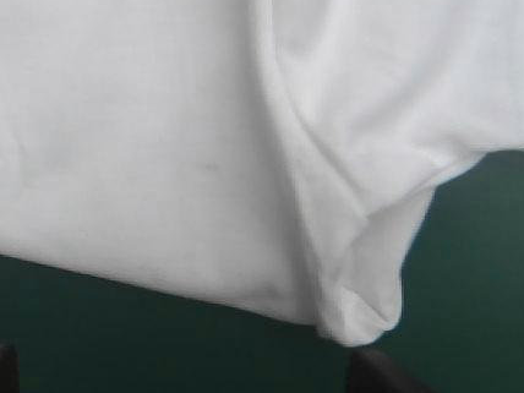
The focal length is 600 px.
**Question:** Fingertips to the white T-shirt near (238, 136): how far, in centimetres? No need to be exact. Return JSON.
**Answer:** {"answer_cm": 7}

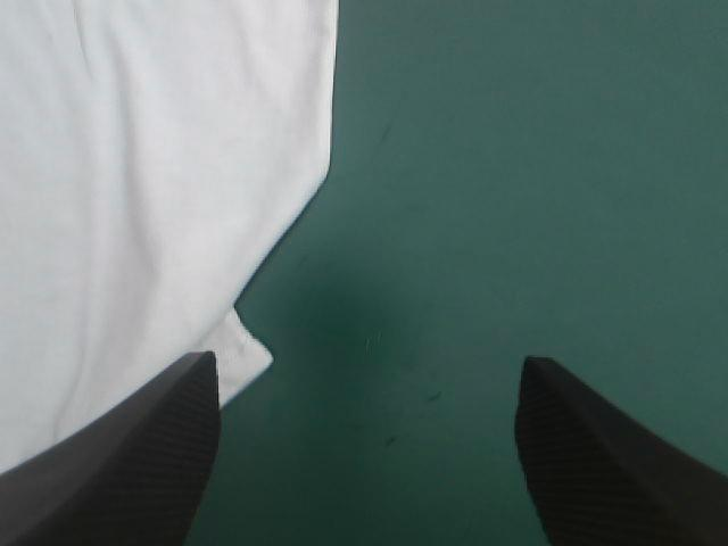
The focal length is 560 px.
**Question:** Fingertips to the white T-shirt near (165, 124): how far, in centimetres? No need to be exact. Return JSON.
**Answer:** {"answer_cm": 24}

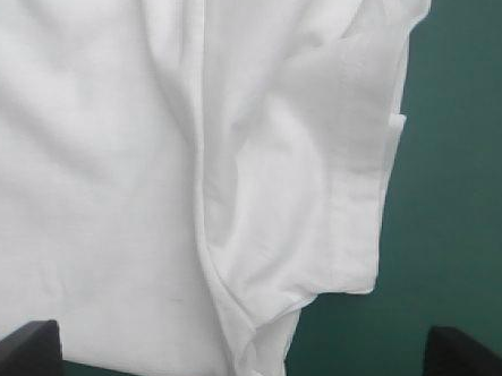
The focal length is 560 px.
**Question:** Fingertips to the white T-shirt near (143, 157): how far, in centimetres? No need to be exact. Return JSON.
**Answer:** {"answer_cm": 16}

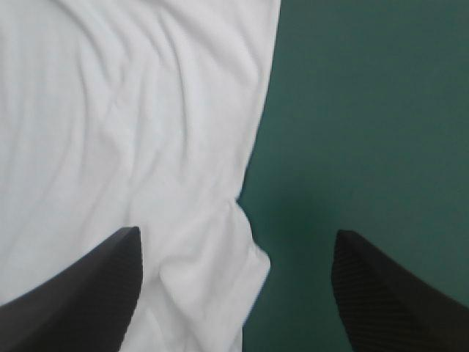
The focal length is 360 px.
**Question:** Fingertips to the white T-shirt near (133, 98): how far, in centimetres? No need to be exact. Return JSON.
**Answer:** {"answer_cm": 29}

